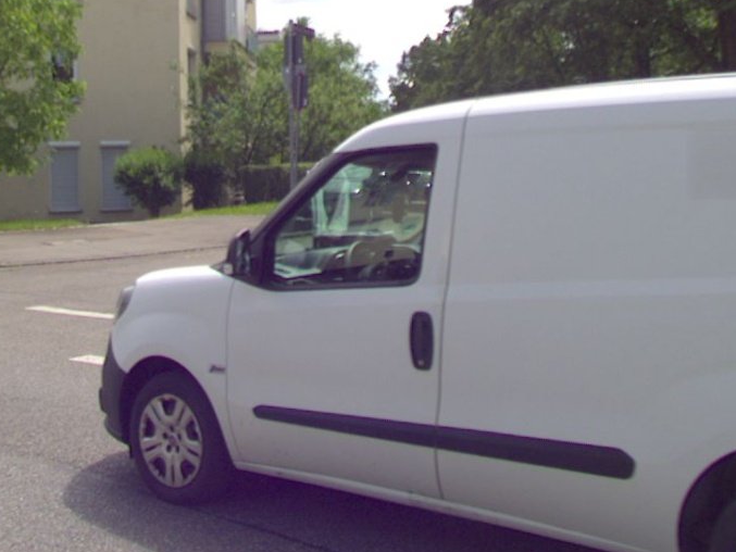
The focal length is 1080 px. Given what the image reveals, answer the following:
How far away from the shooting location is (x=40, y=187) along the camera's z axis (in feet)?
103

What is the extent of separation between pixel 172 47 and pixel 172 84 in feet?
3.60

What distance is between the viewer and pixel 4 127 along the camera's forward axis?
2517 centimetres

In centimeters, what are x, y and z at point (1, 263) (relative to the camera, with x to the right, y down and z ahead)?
(-576, -17, 1658)

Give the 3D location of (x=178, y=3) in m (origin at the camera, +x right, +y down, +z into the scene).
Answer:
(-5.92, -8.21, 32.75)

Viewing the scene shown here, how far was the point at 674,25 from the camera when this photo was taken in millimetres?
40284

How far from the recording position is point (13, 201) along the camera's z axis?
103 ft

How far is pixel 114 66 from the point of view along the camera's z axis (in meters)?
31.9

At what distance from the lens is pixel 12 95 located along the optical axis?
25.9m

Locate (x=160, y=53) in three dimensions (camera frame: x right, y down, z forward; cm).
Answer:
(-641, -662, 3242)

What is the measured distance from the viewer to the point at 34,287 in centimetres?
1400

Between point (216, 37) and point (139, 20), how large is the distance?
5.05 m

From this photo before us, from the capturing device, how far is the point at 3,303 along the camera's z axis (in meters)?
12.4

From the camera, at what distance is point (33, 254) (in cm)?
1781

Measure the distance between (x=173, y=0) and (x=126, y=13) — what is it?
1501 millimetres
